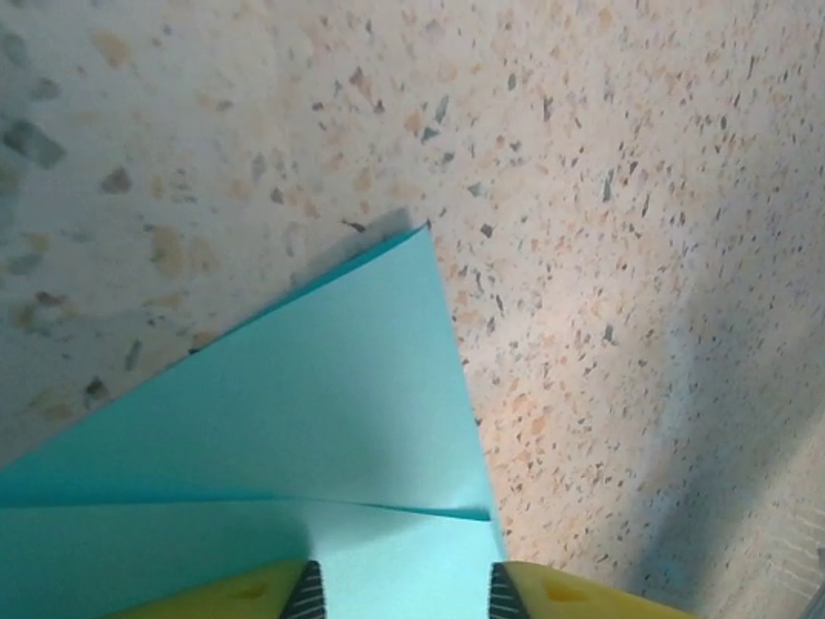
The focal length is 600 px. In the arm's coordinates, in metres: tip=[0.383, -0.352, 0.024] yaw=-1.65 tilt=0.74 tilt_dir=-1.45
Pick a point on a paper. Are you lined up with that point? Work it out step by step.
Paper: at (2, 579)
Spot straight below the gripper: (368, 559)
Offset right in the image ≈ -0.049 m
Offset up in the image ≈ 0.020 m (as if seen from straight overhead; perspective puts the point's pixel below the landing spot)
Image right, in the arm's axes = (cos(yaw), sin(yaw)) = (cos(-1.65), sin(-1.65)) = (-0.079, -0.997)
Image up, in the arm's axes = (-sin(yaw), cos(yaw)) = (0.997, -0.079)
Move = offset right * image right + offset up * image up = -0.049 * (-0.079, -0.997) + 0.020 * (0.997, -0.079) = (0.024, 0.047) m
New position = tip + move = (0.383, -0.352) + (0.024, 0.047) = (0.407, -0.305) m
Distance to move = sqrt(0.024^2 + 0.047^2) = 0.053 m
Lined up (within 0.02 m)? 0.053 >= 0.02, so no
